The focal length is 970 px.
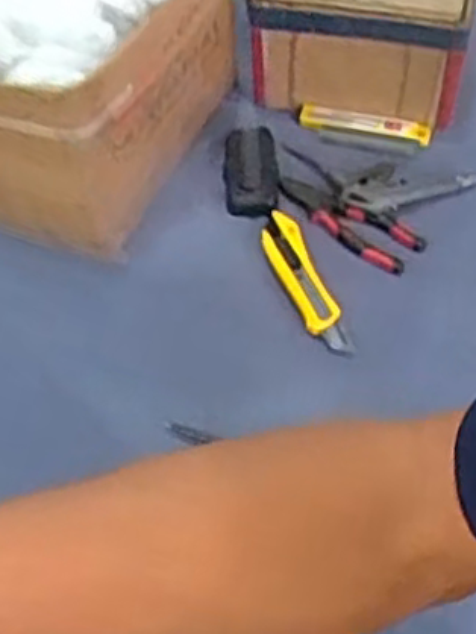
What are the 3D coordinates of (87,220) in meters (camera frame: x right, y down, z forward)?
(-0.134, -0.084, 0.881)

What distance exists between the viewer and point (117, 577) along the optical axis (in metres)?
0.31

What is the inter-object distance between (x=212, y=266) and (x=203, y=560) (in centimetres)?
60.9

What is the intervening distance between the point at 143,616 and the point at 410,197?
0.69 m

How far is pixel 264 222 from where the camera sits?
94.2cm

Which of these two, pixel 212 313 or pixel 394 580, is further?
pixel 212 313

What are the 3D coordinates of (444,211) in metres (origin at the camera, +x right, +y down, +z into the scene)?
(0.200, -0.100, 0.948)

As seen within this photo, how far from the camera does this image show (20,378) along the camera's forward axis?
825 mm

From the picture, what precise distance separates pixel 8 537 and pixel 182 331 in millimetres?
549

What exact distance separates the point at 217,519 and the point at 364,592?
0.07 meters

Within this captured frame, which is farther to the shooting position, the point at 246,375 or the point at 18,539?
the point at 246,375

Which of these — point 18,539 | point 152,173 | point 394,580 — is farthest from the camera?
point 152,173

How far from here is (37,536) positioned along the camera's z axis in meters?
0.31

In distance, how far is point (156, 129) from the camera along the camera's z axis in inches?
35.75

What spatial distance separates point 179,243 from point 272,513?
24.45 inches

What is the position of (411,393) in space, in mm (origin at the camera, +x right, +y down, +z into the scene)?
(153, 68, 850)

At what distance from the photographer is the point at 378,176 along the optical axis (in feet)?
3.16

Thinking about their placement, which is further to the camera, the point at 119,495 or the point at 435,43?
the point at 435,43

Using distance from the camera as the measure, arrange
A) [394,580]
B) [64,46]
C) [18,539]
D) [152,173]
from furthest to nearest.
[152,173] → [64,46] → [394,580] → [18,539]

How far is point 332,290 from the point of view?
2.911 ft

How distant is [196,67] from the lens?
913 mm

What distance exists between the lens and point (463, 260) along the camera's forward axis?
928mm

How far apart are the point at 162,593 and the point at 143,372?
51.4 cm
